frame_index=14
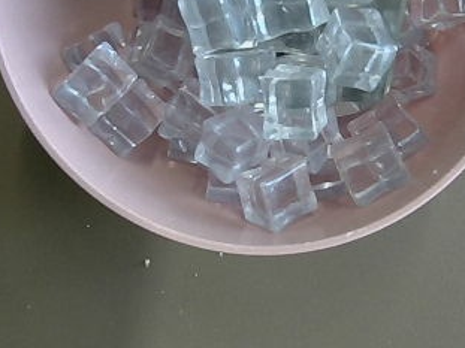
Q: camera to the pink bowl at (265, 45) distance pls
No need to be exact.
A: 26cm
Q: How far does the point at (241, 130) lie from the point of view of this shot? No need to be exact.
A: 27cm
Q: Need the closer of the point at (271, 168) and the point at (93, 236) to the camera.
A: the point at (271, 168)
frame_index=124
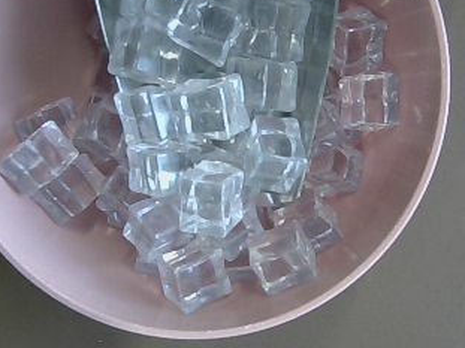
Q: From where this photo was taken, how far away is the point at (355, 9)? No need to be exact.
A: 31cm
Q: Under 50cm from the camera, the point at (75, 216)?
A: yep
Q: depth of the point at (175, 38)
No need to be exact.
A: 28cm
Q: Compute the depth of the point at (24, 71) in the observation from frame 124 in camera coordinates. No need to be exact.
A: 32cm
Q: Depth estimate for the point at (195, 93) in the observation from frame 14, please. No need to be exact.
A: 29cm
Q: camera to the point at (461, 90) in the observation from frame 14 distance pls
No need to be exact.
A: 29cm
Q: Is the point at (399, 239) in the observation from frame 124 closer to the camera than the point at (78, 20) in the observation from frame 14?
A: nope
